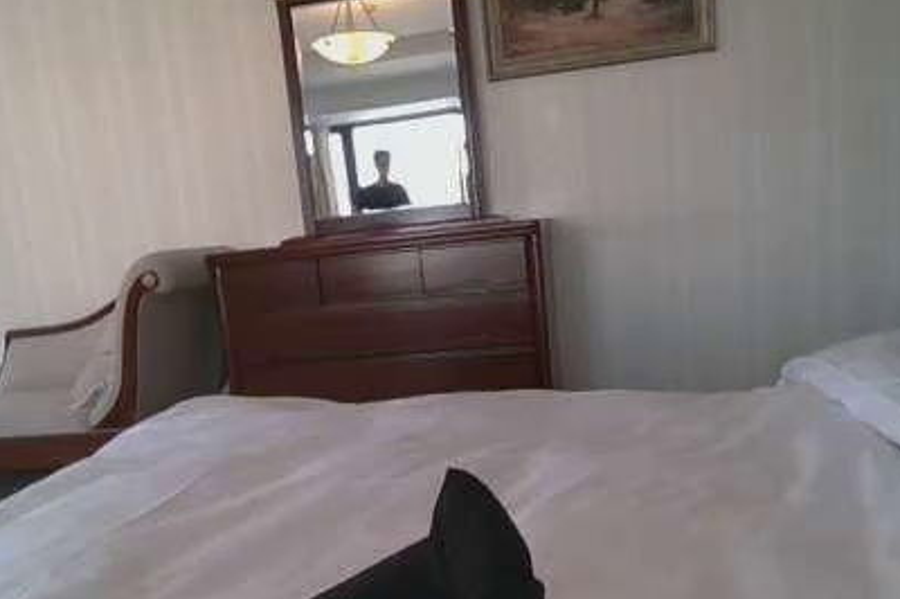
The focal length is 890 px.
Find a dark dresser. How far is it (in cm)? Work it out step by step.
Position in the image: (412, 309)
Endpoints: (223, 326), (544, 300)
Size in pixels = sqrt((544 - 223)^2 + (326 - 300)^2) = 322 px
Actual size: about 110.7 cm
Depth = focal length * actual size / size in pixels = 890 * 110.7 / 322 = 306.0 cm
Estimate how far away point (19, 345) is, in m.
3.644
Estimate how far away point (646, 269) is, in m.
3.212
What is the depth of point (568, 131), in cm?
315.4
